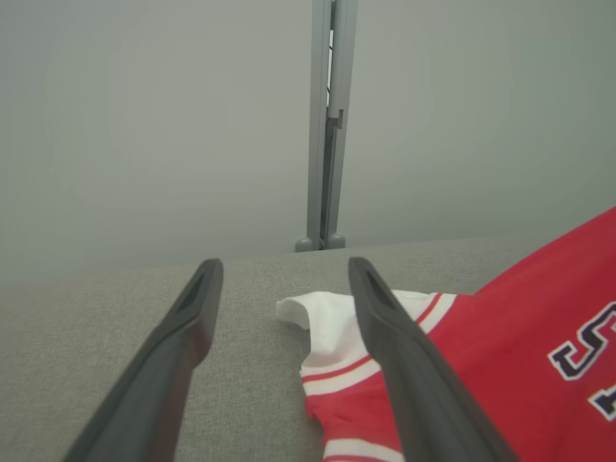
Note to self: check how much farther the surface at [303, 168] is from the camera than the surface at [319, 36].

By about 95 mm.

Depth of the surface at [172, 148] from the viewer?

The depth is 566 mm.

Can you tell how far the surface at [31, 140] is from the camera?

Depth: 514 mm.

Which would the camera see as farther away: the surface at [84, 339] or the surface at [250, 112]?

The surface at [250, 112] is farther.

